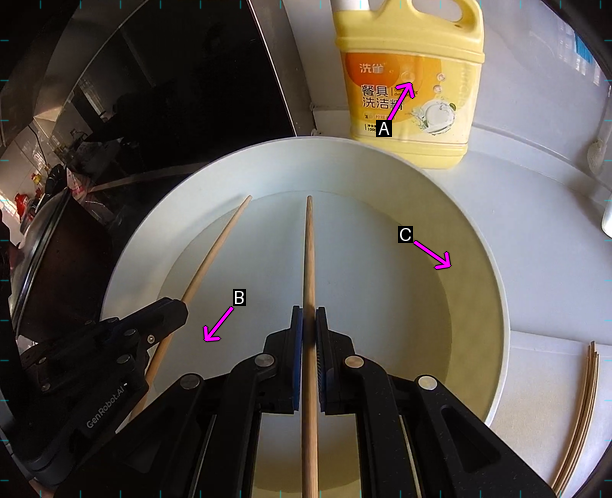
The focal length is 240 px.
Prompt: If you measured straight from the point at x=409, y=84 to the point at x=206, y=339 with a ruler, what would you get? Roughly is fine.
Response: About 0.28 m, straight-line.

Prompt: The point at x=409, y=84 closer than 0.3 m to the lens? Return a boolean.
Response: True

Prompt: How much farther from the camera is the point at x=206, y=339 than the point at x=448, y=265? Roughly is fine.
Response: 0.03 m farther.

